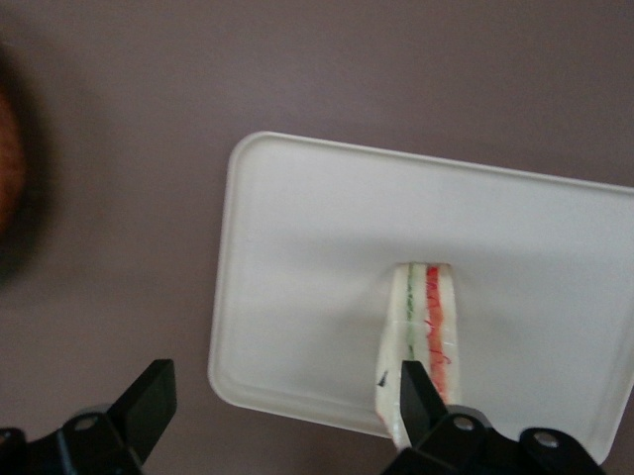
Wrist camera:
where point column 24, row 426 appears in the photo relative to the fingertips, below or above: below
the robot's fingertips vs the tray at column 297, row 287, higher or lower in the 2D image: lower
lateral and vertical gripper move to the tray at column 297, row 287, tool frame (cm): 0.7 to the left; 2.2 down
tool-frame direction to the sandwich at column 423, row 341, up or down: down
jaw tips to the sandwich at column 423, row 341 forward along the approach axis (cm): 12.8
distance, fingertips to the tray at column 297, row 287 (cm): 19.8
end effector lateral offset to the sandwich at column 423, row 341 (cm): 9.3 to the right
